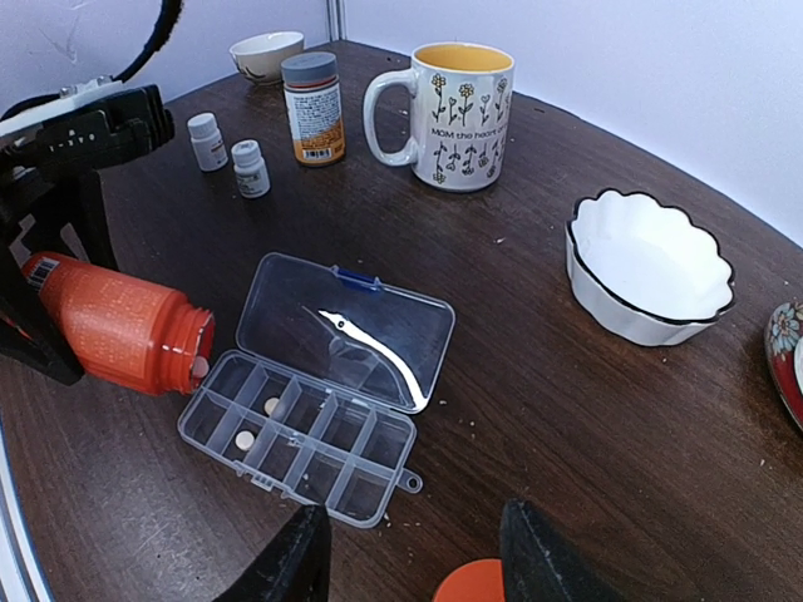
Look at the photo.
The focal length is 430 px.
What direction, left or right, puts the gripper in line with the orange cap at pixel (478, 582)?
right
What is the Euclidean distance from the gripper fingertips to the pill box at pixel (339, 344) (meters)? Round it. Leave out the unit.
0.19
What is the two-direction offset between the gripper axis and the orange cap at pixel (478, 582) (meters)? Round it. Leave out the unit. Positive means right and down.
[0.03, 0.11]
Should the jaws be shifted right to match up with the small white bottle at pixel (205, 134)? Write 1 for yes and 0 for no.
0
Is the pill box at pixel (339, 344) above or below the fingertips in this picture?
above
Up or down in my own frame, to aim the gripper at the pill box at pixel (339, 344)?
down
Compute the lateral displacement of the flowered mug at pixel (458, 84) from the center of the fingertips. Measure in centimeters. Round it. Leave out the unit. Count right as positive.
4
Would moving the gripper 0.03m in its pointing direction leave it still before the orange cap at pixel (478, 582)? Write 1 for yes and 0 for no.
1
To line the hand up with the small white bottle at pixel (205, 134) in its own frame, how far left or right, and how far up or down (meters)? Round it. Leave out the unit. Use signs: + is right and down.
[-0.21, -0.09]
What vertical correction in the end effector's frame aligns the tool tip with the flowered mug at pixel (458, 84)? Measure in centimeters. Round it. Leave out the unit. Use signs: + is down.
-12
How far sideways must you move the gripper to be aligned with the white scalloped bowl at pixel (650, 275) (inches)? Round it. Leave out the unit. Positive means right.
8
